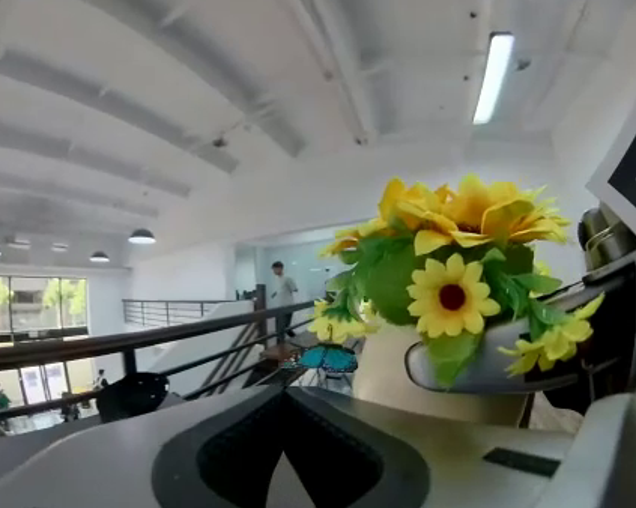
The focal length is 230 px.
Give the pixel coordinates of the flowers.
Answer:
[457, 271]

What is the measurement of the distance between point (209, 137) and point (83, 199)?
3.02 metres

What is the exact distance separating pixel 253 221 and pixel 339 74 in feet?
8.43

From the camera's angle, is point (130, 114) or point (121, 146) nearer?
point (130, 114)

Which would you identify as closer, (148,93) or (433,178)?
(148,93)

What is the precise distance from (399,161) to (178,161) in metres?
3.40

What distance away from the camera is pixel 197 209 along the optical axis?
425.2cm

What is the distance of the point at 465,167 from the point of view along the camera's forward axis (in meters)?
2.77

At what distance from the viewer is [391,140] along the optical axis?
3.11m

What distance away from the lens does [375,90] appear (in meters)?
2.35

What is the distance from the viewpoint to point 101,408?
46.4cm

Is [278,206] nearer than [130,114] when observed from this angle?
No

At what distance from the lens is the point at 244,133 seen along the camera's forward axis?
2942mm

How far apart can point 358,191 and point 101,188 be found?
4681 mm

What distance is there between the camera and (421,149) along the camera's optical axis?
299.7 centimetres

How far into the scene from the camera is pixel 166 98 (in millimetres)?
2045

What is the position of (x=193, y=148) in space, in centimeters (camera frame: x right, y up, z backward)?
(-176.8, 159.9, -288.8)

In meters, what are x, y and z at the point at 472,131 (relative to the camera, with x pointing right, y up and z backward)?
(2.131, 1.670, -2.703)
